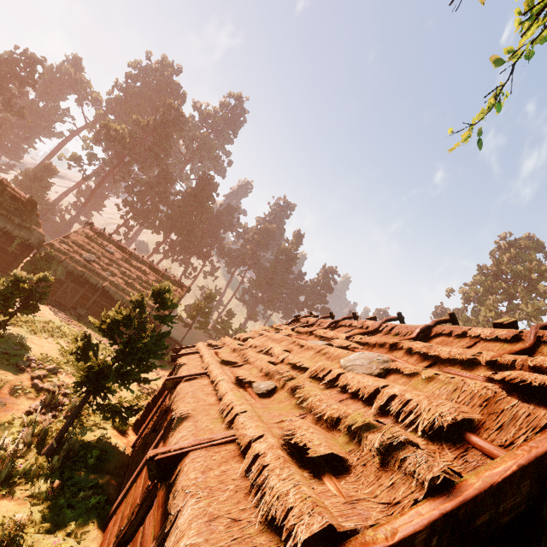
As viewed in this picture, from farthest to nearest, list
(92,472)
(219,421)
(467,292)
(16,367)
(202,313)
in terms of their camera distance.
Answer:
(467,292), (202,313), (16,367), (92,472), (219,421)

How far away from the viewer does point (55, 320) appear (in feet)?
64.7

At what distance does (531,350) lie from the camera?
14.1ft

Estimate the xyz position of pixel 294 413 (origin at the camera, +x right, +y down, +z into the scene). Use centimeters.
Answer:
(30, 203, 397)

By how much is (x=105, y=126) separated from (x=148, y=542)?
56949 mm

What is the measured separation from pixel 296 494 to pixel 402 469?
3.16 feet

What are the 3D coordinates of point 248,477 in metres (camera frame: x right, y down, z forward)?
(-0.26, 2.11, 2.83)

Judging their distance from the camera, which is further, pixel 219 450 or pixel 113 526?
pixel 113 526

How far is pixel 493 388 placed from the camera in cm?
325

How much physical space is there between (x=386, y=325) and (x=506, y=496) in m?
6.29

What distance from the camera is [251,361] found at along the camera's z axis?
7.46 metres

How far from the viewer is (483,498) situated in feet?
6.88

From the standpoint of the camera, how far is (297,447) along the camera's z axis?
9.94 feet

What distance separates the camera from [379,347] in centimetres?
634

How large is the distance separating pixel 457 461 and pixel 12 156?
9861 centimetres

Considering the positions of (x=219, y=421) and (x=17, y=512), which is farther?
(x=17, y=512)

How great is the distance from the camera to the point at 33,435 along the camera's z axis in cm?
893

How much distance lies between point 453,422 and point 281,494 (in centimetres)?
189

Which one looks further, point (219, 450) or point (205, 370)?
point (205, 370)

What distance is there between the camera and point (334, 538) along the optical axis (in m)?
2.25

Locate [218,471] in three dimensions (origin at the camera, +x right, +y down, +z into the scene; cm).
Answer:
(-60, 214, 296)

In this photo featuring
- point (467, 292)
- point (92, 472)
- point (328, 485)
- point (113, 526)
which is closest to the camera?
point (328, 485)

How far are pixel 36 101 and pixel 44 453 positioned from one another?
90982mm
